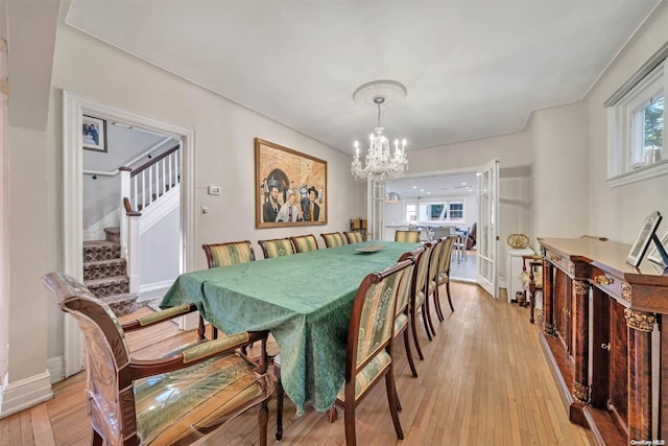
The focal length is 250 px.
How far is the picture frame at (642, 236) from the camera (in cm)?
104.3
